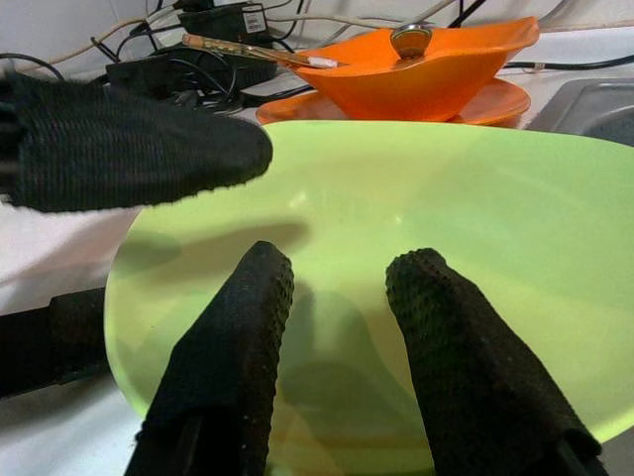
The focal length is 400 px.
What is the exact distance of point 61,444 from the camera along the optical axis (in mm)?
116

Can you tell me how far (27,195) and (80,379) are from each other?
0.088 meters

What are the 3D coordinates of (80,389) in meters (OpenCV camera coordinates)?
(-0.079, 0.053, 0.132)

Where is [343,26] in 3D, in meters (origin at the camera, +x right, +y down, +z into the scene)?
(0.039, -0.293, 0.566)

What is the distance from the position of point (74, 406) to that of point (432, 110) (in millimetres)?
268

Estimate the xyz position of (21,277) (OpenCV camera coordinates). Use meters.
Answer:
(-0.158, 0.025, 0.212)

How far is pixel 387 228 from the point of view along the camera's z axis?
0.190 metres

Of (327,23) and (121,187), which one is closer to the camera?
(121,187)

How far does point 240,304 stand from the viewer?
0.074m

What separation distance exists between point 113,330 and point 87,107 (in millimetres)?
73

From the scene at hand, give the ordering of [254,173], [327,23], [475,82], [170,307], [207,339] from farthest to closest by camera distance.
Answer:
[327,23]
[475,82]
[170,307]
[254,173]
[207,339]

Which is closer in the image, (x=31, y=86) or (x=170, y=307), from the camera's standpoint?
(x=31, y=86)

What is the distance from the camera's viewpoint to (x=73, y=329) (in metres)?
0.150

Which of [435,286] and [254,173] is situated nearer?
[435,286]

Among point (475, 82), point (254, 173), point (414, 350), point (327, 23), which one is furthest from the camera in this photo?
point (327, 23)

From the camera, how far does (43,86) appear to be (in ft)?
0.259

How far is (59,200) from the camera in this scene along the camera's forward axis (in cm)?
7.8

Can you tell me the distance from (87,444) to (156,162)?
0.288 ft

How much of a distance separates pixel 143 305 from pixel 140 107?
7.7 centimetres

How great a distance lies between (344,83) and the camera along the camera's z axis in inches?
10.34

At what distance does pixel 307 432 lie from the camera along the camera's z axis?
0.087 metres

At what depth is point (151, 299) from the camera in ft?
0.470

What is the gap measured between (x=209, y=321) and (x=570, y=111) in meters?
0.347
